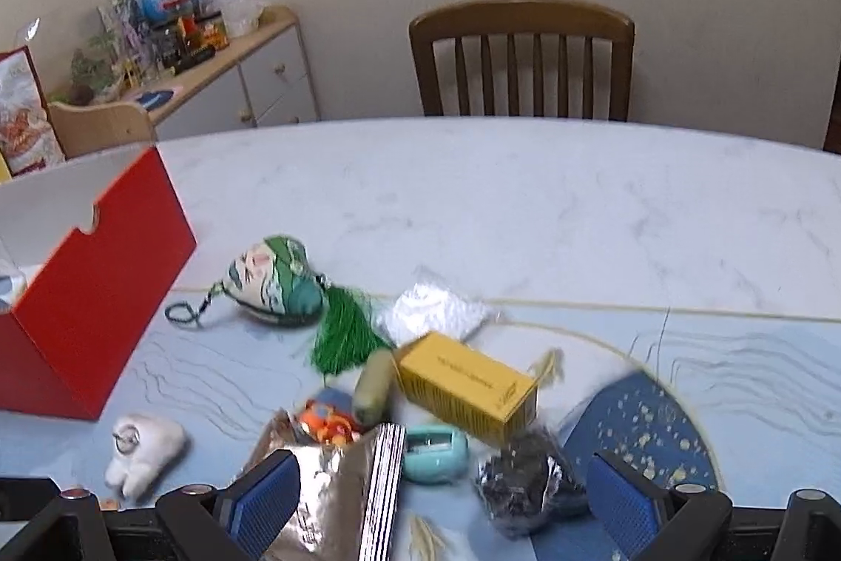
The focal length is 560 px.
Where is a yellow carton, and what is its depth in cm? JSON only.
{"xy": [480, 395], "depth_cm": 27.6}
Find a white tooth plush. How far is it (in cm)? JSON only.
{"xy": [147, 442], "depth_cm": 28.3}
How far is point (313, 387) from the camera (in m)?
0.334
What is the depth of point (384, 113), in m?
1.268
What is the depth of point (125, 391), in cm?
34.8
